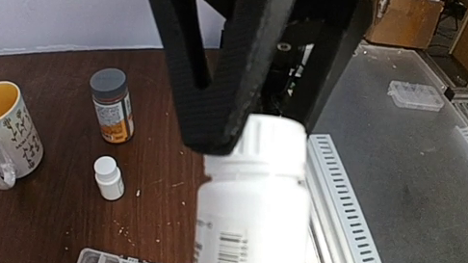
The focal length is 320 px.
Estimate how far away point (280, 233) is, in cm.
7.7
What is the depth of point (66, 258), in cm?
33.0
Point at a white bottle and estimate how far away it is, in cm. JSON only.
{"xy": [253, 207], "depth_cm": 7.7}
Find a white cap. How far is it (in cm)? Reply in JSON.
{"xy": [271, 147], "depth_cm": 8.3}
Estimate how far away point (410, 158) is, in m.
0.53
